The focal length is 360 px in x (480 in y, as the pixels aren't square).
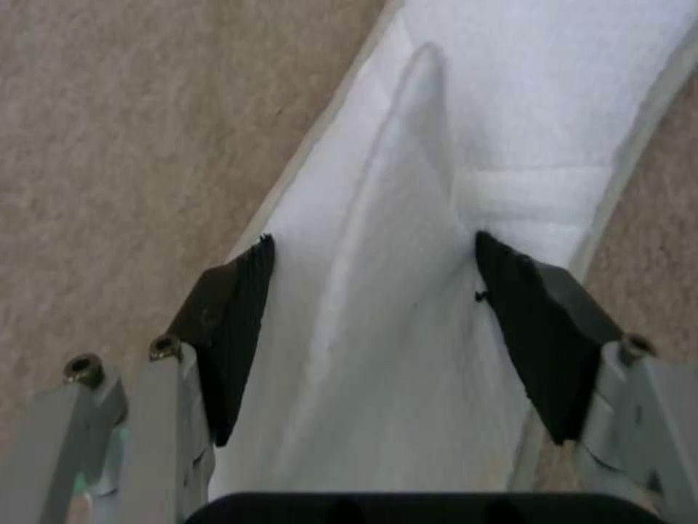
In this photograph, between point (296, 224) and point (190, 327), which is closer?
point (190, 327)

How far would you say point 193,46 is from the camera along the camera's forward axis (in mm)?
154

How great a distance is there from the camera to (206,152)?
0.15m

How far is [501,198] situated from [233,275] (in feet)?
0.34

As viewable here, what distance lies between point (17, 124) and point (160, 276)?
3.79 inches

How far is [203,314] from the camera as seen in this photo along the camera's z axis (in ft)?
0.33

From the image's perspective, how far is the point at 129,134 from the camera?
0.16 meters

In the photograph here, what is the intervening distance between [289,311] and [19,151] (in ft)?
0.47

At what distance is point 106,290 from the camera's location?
0.15 metres

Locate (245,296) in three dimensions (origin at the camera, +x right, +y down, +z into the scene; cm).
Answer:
(-3.4, 0.9, 11.6)

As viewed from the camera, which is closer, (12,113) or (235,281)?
(235,281)

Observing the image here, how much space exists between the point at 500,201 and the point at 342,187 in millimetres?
64

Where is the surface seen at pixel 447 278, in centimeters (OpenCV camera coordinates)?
(3.8, 0.5, 13.9)

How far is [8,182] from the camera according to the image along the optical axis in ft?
0.55

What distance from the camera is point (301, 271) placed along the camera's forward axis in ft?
0.48

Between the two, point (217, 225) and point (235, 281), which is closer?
point (235, 281)

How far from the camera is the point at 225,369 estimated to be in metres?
0.10

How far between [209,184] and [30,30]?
4.51 inches

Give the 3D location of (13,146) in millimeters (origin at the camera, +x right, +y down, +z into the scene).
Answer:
(-160, -40, 167)

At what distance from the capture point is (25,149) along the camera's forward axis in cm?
16.6
